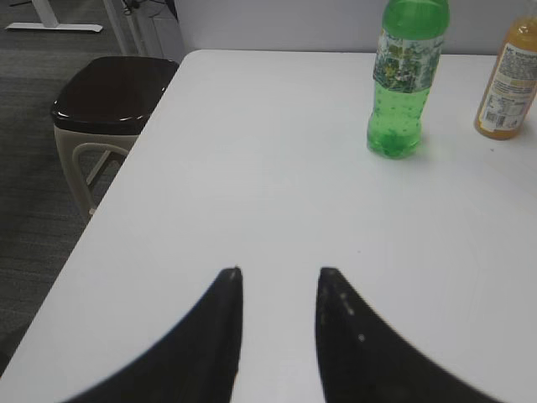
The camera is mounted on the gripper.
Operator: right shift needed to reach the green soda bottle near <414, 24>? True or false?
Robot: True.
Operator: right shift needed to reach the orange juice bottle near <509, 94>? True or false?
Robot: True.
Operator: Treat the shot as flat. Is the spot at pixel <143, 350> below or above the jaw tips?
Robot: Below.
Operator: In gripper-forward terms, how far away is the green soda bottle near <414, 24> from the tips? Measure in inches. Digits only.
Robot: 11.7
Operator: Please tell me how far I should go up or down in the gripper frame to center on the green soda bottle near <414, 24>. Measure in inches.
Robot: up 3.2
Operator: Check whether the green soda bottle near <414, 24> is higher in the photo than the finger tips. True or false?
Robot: True.
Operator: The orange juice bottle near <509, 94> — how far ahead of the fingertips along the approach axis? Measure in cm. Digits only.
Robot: 35.5
